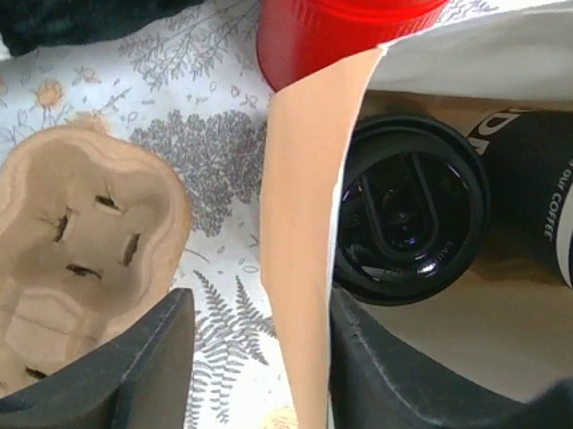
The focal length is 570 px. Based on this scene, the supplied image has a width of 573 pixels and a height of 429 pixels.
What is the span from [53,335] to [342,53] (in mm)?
210

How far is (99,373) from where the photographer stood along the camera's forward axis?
87 mm

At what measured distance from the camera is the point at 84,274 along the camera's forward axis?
33.8 centimetres

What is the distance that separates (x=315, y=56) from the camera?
1.031ft

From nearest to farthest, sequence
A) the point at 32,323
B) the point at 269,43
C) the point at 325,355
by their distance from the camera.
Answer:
1. the point at 325,355
2. the point at 32,323
3. the point at 269,43

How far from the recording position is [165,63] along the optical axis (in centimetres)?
40.1

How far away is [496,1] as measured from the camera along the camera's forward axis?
1.436ft

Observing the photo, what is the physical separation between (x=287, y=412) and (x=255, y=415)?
21 millimetres

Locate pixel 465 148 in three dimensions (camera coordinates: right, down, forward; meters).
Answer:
(0.077, -0.029, 0.249)

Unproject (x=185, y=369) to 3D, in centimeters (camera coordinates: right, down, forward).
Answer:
(-2.4, 3.6, 13.2)

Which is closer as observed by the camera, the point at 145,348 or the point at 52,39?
the point at 145,348

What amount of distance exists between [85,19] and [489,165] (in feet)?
0.747

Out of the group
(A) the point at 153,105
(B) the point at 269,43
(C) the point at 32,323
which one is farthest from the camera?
(A) the point at 153,105

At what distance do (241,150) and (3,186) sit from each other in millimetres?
155

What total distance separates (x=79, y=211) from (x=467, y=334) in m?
0.234

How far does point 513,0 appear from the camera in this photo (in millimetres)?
439

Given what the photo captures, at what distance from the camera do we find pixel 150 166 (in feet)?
1.033

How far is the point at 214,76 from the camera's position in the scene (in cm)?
40.2

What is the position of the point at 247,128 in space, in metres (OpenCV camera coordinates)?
(-0.027, -0.060, 0.398)

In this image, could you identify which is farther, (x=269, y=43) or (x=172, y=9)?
(x=269, y=43)

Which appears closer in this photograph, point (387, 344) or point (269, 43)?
point (387, 344)

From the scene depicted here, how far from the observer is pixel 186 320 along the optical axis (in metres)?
0.133

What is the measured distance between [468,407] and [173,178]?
259 mm
